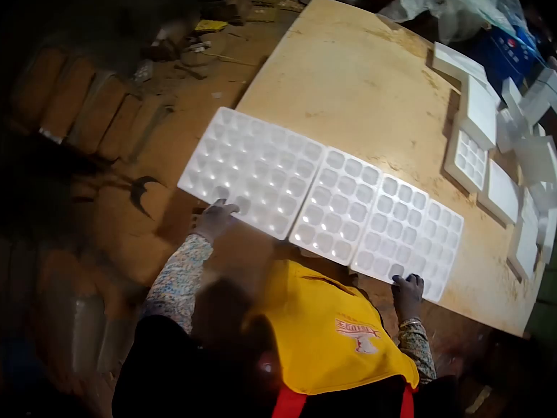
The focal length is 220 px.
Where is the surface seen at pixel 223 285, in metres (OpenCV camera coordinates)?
(-0.353, 0.505, 1.357)

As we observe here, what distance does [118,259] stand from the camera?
121.4 centimetres

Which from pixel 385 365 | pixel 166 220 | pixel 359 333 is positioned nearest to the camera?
pixel 385 365

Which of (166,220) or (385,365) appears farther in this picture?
(166,220)

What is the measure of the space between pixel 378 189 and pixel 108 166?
1.788 meters

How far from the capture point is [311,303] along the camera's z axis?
0.377m

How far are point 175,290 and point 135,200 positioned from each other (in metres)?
1.326

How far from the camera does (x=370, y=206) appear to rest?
588 mm

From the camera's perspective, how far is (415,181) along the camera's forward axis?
646 millimetres

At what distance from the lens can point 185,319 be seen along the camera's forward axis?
329 millimetres

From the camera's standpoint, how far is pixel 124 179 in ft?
4.418

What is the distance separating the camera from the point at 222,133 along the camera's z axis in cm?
65.3

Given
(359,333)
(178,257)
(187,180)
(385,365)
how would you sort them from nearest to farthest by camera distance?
(385,365), (359,333), (178,257), (187,180)

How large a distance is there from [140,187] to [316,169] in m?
1.350

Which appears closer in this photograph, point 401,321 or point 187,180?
point 401,321

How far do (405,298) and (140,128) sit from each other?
6.040 feet

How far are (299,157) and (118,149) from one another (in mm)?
1472

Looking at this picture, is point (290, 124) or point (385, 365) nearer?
point (385, 365)

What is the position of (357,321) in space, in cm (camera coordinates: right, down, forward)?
(13.6, 18.7, 32.0)

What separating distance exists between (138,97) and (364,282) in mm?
1977

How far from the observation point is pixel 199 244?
46.1 cm

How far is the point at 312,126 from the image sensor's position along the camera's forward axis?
0.709 metres

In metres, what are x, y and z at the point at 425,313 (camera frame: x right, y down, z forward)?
(1.182, 0.826, 1.321)
